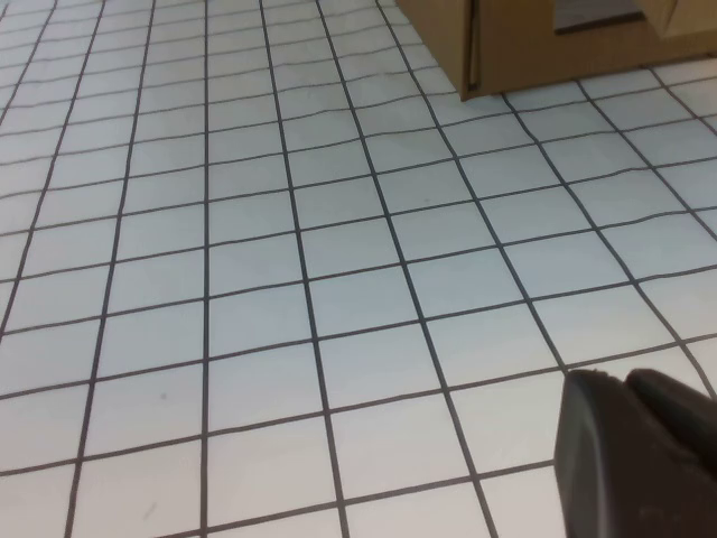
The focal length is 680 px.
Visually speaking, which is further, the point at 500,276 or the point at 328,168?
the point at 328,168

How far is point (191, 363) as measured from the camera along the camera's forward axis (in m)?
0.28

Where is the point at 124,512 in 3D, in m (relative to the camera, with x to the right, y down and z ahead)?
(-0.081, 0.082, 0.237)

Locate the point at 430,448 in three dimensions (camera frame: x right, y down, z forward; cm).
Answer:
(2.5, 6.2, 24.3)

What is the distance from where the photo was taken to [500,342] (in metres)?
0.28

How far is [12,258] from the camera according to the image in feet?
1.14

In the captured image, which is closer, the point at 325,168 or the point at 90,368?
the point at 90,368

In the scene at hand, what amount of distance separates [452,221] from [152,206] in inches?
6.32

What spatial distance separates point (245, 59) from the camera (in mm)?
489

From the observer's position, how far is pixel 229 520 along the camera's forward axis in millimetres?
230

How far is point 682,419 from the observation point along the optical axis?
9.7 cm

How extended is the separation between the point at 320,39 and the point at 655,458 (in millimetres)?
461

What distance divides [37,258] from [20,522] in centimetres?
15.0

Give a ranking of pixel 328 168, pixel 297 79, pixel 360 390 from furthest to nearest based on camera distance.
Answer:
pixel 297 79
pixel 328 168
pixel 360 390

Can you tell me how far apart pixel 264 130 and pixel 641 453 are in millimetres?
357

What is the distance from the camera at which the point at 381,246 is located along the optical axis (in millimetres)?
326

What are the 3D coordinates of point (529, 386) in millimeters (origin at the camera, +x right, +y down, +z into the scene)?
(64, 42, 258)

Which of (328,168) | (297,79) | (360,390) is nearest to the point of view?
(360,390)

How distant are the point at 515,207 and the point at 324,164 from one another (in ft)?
0.36

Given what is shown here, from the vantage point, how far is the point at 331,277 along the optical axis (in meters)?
0.31

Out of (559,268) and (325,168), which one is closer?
(559,268)

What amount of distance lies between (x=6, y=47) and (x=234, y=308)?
15.22 inches

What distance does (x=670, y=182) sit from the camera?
0.34 metres
